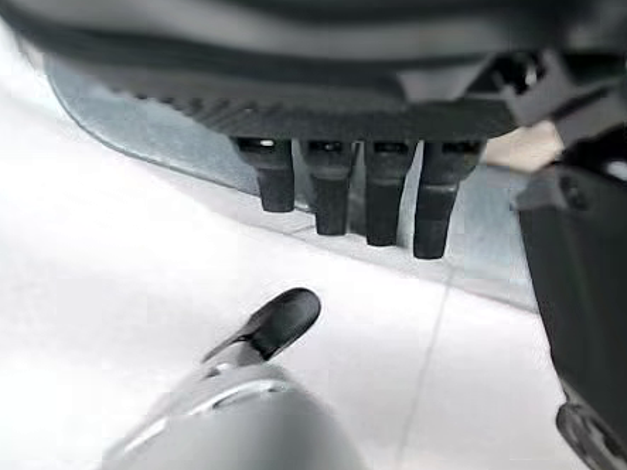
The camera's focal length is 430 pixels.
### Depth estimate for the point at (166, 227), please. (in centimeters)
about 59.0 cm

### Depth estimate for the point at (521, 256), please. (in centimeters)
about 16.4 cm

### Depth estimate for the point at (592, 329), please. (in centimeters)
about 6.4 cm

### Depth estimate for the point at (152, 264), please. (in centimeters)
about 58.9 cm

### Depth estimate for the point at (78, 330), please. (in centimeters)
about 57.6 cm

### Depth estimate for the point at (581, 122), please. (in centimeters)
about 5.9 cm

